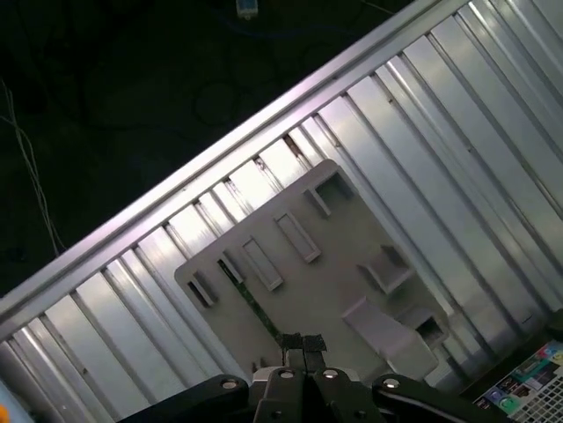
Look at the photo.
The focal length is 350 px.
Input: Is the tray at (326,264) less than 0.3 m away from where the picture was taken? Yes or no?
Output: No
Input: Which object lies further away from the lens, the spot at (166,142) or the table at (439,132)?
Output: spot at (166,142)
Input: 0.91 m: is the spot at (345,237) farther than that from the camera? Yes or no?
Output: No
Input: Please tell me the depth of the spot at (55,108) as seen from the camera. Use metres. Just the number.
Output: 1.182
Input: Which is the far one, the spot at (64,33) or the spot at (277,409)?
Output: spot at (64,33)
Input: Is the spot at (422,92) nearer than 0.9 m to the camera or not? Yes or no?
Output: Yes
